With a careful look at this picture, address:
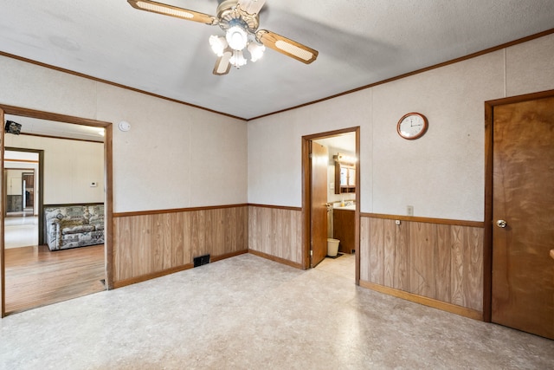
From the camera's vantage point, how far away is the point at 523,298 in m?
2.12

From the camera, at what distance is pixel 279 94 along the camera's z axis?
3359mm

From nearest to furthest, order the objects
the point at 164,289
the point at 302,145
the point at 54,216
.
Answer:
the point at 164,289
the point at 302,145
the point at 54,216

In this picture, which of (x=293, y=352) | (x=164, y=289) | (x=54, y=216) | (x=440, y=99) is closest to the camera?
(x=293, y=352)

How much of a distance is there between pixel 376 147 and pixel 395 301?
6.04 ft

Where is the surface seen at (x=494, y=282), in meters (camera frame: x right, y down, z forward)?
(2.09, 0.93, 2.26)

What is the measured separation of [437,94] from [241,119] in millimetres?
3192

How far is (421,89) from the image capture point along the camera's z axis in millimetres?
2662

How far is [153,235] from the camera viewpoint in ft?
11.1

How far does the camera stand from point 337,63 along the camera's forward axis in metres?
2.52

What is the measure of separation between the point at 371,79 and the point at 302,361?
3.01m

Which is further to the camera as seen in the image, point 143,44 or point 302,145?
point 302,145

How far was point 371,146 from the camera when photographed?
305 centimetres

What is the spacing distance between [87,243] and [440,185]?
6.56 meters

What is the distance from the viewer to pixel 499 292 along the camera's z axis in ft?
7.32

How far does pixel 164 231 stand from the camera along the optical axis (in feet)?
11.5

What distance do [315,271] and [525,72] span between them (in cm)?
326

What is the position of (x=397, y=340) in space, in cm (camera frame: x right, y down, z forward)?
(103, 133, 201)

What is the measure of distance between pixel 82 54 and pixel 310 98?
2.71 m

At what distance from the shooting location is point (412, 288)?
8.93ft

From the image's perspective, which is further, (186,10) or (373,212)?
(373,212)

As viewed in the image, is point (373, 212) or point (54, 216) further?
point (54, 216)

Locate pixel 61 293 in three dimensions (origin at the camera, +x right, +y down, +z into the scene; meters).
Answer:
(-2.64, 1.32, 2.88)
